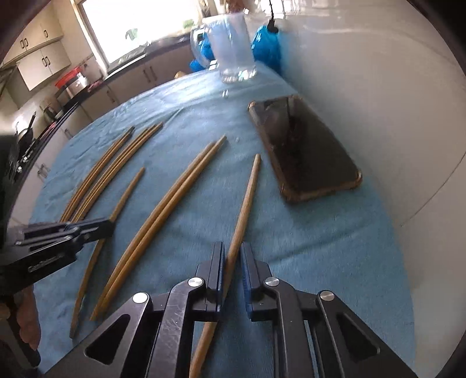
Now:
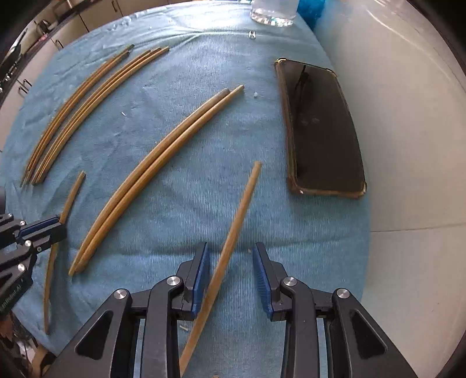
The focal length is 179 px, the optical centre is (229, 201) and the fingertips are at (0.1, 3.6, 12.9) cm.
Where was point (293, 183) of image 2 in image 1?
[287, 195]
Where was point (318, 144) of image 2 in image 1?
[300, 156]
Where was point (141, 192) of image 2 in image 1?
[155, 237]
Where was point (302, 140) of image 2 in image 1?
[284, 158]
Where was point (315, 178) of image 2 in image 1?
[306, 184]
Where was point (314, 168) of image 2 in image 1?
[303, 177]
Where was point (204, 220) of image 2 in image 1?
[211, 250]
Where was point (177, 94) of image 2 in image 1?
[174, 157]
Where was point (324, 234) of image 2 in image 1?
[334, 231]
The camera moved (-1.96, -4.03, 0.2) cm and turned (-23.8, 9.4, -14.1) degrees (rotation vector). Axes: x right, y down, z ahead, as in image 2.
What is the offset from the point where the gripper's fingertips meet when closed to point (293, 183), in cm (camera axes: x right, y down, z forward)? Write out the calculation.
In image 1: (287, 195)
Lens distortion: small
Without the rotation = (287, 195) rotated by (23.8, -9.4, 14.1) degrees = (269, 130)
Shift in y = 130 - 183 = -53 px
Pixels from centre = 130 - 201 = -71 px
Depth = (focal length * move down - pixels from centre * move ahead) / shift = (179 * (-4.03) - (-71) * 0.2) / (-53) = (-721.37 - (-14.2)) / (-53) = -707.17 / (-53) = 13.3 cm
Right of the camera ≈ 5.0 cm
Down from the camera ≈ -1.3 cm
From the fingertips = (right, down, depth) - fingertips = (5.0, -1.3, 13.3) - (0.1, 3.6, 12.9) = (4.9, -4.9, 0.4) cm
Would the fingertips close on that exact spot? no
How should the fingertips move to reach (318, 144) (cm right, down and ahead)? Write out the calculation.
In image 1: (300, 156)
Lens distortion: too large to triangulate
Depth by eye ≈ 14.1 cm
Right of the camera ≈ 8.0 cm
Down from the camera ≈ -5.1 cm
From the fingertips = (right, down, depth) - fingertips = (8.0, -5.1, 14.1) - (0.1, 3.6, 12.9) = (7.9, -8.7, 1.2) cm
Would the fingertips close on that exact spot? no
